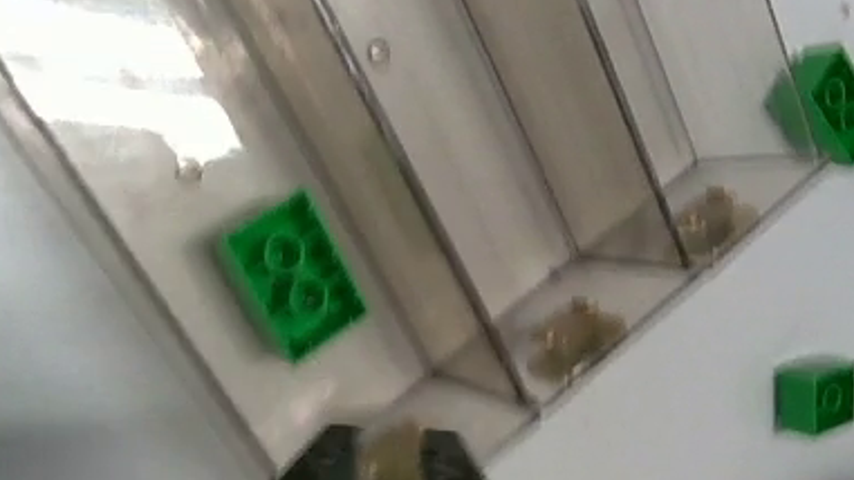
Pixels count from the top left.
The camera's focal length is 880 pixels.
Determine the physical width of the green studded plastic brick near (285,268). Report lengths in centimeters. Approximately 4 cm.
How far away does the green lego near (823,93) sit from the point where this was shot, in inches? Looks like 15 in.
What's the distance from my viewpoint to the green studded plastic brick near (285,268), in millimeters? Approximately 275 mm.
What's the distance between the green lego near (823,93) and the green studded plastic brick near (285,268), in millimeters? The distance is about 264 mm.
